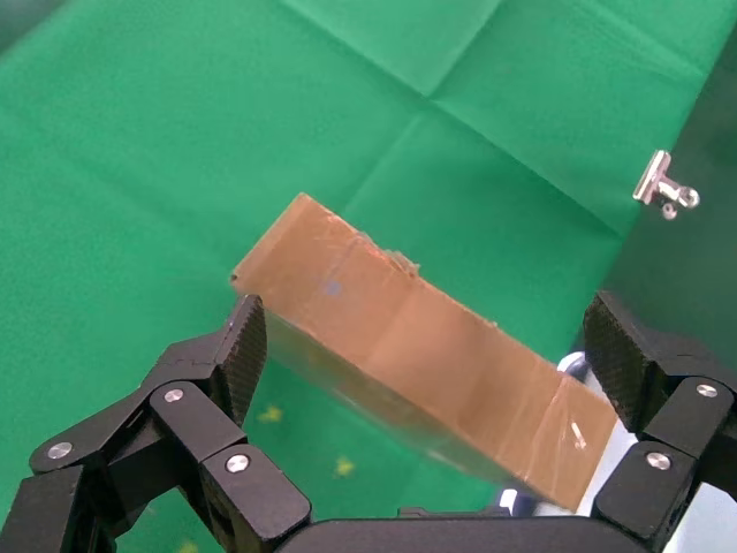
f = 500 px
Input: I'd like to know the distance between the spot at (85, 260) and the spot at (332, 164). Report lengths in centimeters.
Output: 23.3 cm
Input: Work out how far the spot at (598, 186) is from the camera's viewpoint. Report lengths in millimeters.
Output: 561 mm
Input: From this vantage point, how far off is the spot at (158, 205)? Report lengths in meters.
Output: 0.448 m
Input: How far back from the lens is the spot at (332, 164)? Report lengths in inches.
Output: 19.6 in
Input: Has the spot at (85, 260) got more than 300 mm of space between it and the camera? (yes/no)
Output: yes
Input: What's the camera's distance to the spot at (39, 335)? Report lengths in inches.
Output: 15.9 in
